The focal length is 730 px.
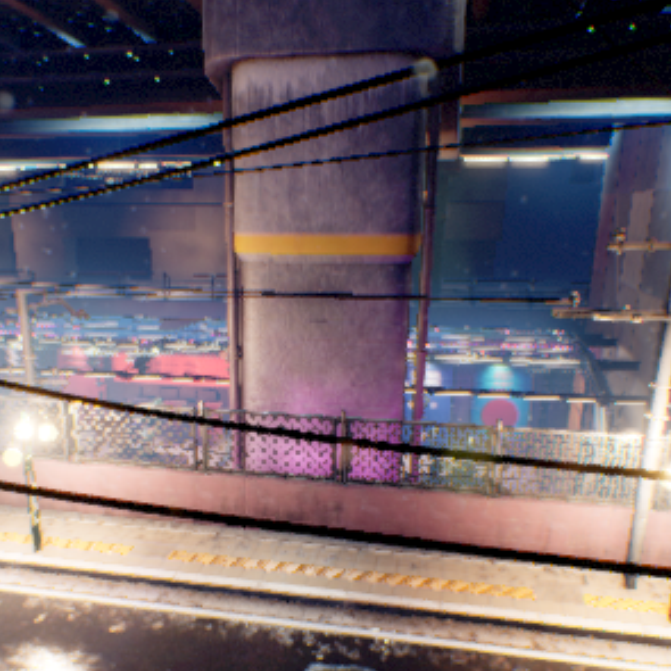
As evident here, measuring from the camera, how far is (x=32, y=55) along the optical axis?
1754cm

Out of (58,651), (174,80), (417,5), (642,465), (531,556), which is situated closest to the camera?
(531,556)

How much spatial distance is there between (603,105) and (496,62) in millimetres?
6530

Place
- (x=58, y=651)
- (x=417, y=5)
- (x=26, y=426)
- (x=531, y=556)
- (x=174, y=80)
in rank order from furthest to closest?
(x=174, y=80)
(x=417, y=5)
(x=26, y=426)
(x=58, y=651)
(x=531, y=556)

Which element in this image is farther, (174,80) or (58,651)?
(174,80)

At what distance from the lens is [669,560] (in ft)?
38.2

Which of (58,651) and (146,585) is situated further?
(146,585)

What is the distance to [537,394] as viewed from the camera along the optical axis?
21.1 m

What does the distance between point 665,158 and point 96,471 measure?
1876cm

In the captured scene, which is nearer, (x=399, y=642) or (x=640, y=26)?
(x=399, y=642)

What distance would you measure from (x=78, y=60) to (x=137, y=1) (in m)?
3.02

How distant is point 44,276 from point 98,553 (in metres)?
52.9

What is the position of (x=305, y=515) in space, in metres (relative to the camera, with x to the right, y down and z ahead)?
(-0.54, 3.22, 12.47)

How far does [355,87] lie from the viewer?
12.3 ft

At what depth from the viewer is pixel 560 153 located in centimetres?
3744

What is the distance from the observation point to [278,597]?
34.9 ft

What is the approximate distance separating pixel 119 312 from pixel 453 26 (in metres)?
28.0

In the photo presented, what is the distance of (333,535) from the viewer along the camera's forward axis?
2517mm

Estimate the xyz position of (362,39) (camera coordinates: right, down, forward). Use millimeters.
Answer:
(363, -4599, 12660)

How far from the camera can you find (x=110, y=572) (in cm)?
1104

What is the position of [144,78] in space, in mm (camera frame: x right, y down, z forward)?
(-4401, -5646, 17263)

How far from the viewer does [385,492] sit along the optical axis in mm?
12188

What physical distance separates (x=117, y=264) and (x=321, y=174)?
51.0 m
